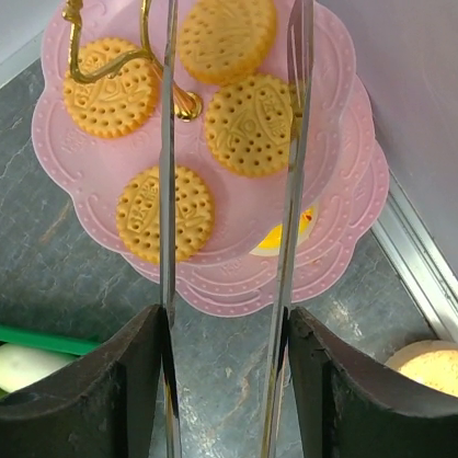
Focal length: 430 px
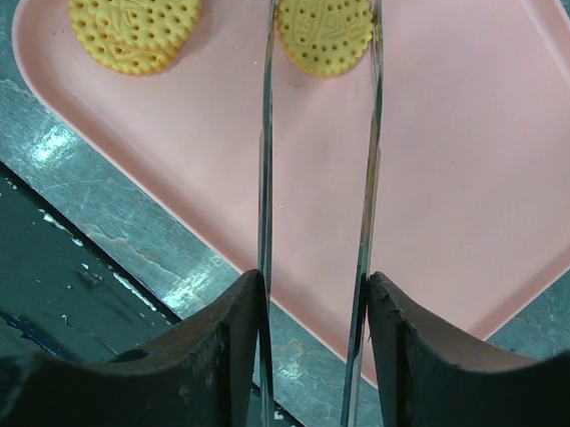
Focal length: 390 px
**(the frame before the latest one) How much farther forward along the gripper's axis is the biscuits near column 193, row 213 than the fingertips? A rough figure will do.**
0.07 m.

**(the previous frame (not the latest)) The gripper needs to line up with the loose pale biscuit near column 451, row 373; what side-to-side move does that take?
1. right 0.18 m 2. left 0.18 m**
1

